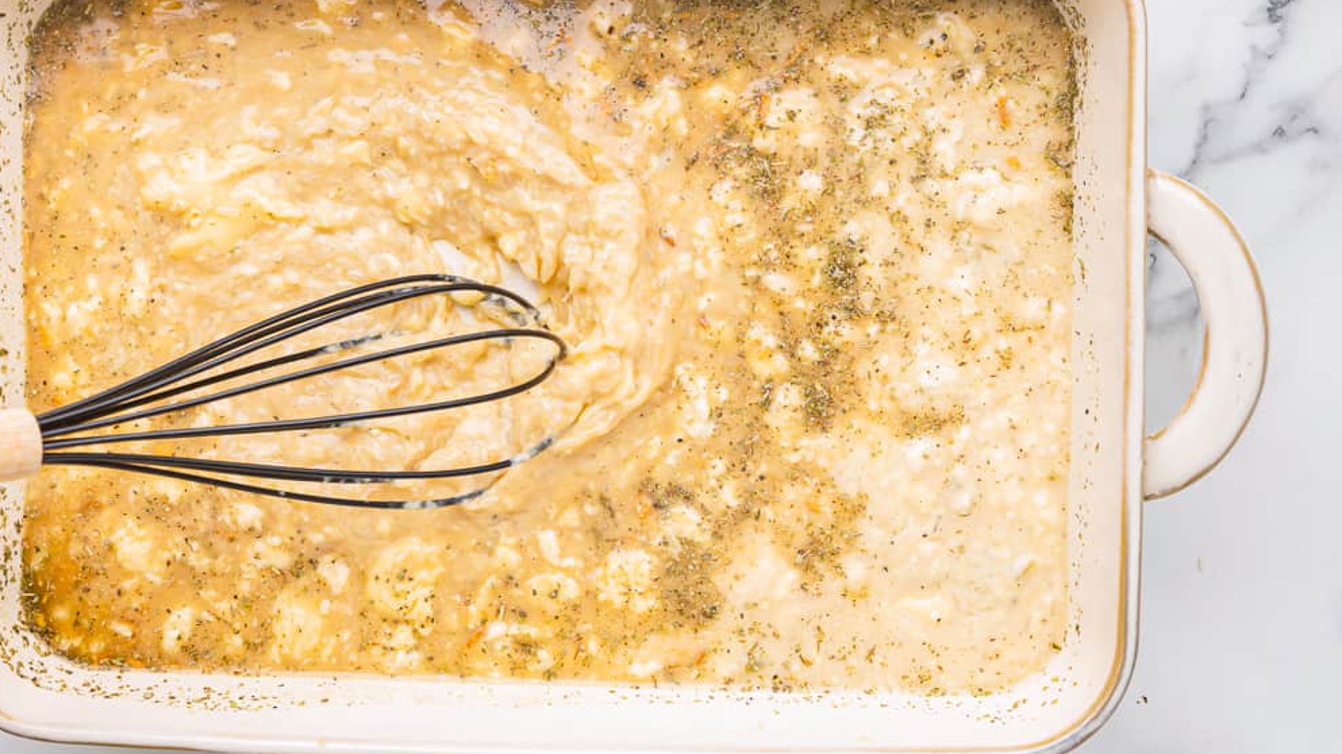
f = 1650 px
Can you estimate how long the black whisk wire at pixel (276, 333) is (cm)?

Around 15.3 cm.

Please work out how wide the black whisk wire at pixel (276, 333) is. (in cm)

Around 5.6 cm.

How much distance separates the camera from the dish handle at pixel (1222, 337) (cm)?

Around 46.5 cm.

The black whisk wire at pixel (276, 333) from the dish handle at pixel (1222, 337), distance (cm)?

Around 27.7 cm.

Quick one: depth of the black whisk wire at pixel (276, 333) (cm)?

Around 50.4 cm.

